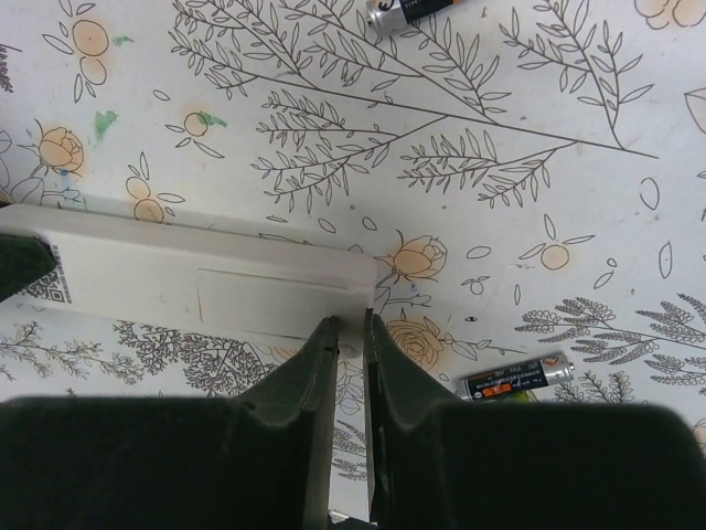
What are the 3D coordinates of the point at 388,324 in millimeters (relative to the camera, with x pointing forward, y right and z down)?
(171, 14, 21)

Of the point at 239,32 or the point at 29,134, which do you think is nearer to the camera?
the point at 239,32

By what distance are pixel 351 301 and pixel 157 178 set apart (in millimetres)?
87

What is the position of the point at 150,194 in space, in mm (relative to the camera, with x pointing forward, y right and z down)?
(164, -77, -29)

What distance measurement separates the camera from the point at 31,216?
15.9 cm

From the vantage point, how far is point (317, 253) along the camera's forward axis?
15.5 cm

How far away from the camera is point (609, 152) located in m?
0.13

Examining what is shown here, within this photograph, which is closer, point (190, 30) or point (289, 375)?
point (289, 375)

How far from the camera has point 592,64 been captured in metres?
0.12

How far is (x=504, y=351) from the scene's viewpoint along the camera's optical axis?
0.17m

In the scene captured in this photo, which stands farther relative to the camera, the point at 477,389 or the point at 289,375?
the point at 477,389

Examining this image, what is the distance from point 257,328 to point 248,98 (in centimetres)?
7.9

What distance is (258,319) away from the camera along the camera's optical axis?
0.16m

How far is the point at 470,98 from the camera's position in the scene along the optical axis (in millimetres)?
131

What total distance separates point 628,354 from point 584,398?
0.03 m

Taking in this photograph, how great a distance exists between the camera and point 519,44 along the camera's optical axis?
0.12 metres

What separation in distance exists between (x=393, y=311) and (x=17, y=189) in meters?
0.16
